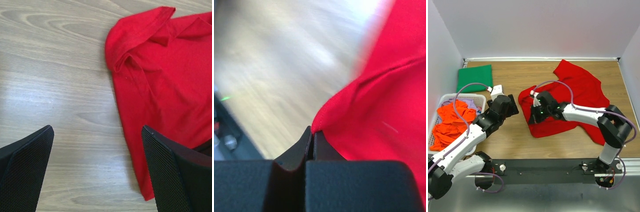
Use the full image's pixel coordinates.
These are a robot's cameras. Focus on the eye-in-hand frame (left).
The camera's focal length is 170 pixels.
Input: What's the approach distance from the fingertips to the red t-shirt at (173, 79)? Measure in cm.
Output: approximately 17.1cm
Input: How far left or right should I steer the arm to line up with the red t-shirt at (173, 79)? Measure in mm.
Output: 140mm right
